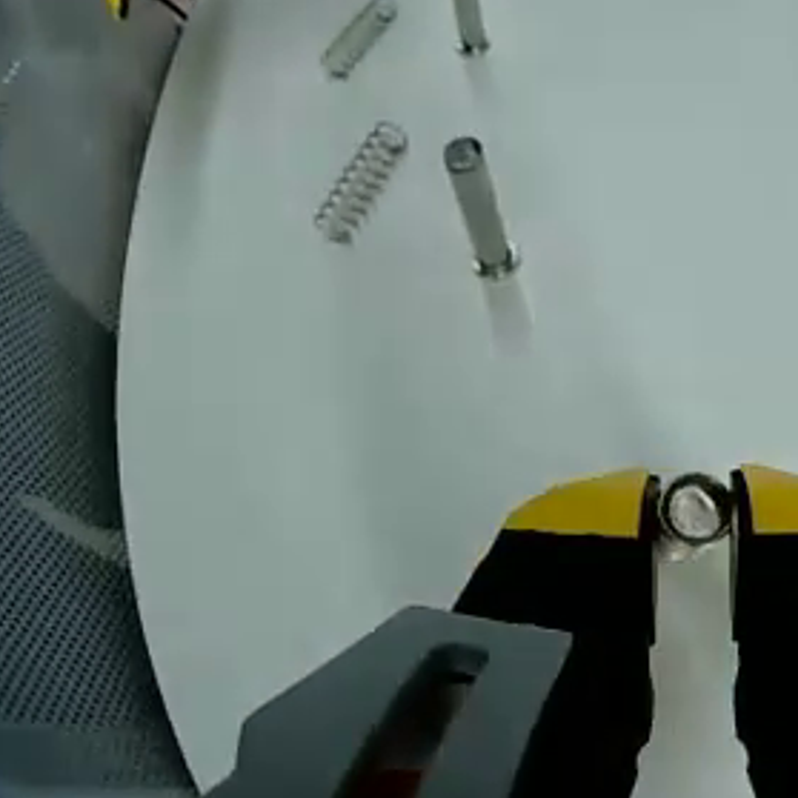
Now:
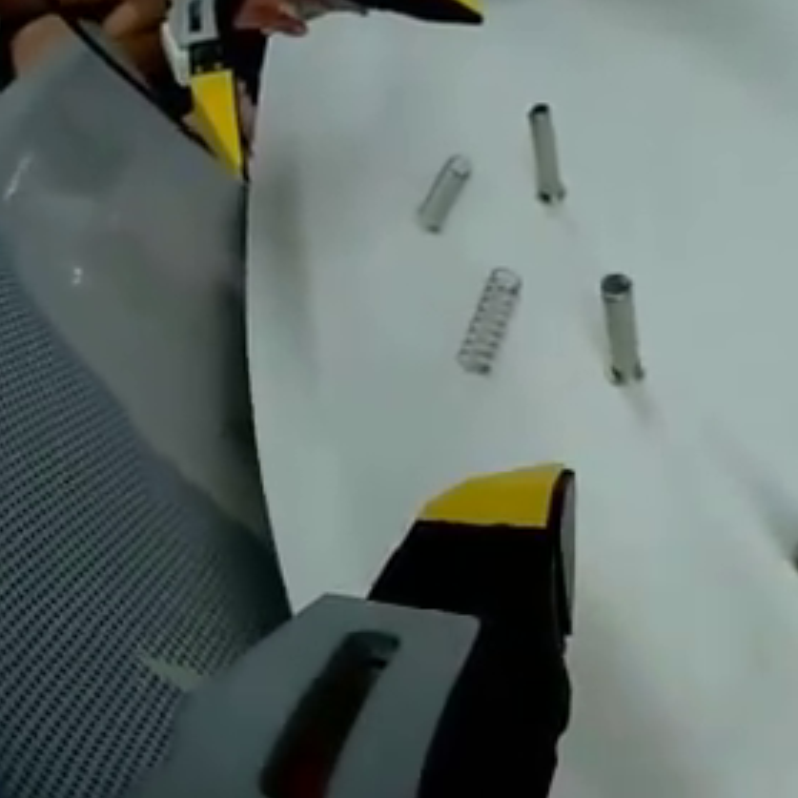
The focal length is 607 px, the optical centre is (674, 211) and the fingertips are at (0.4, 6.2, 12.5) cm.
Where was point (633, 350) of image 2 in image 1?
[500, 235]
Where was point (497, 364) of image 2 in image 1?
[359, 234]
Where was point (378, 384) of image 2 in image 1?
[238, 245]
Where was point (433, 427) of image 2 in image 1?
[277, 300]
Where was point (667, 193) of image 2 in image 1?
[606, 54]
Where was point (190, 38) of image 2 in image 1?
out of view
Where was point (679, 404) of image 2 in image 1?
[551, 304]
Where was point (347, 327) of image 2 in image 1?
[226, 178]
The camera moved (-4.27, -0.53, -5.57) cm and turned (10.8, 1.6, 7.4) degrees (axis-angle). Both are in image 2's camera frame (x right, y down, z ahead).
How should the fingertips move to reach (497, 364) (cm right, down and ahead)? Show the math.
Same point in image 1: (359, 234)
Lens distortion: too large to triangulate
Depth by eye ≈ 25.7 cm
Right of the camera ≈ -7.9 cm
Down from the camera ≈ 6.8 cm
From the fingertips = (right, down, depth) - fingertips = (-7.9, 6.8, 25.7) - (0.4, 6.2, 12.5) = (-8.3, 0.6, 13.2) cm
Would the fingertips close on that exact spot? no
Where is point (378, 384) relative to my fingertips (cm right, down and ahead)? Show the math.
Same point in image 1: (238, 245)
Lens distortion: too large to triangulate
Depth by eye ≈ 24.4 cm
Right of the camera ≈ -13.4 cm
Down from the camera ≈ 7.9 cm
From the fingertips = (right, down, depth) - fingertips = (-13.4, 7.9, 24.4) - (0.4, 6.2, 12.5) = (-13.8, 1.7, 11.9) cm
Would the fingertips close on that exact spot? no
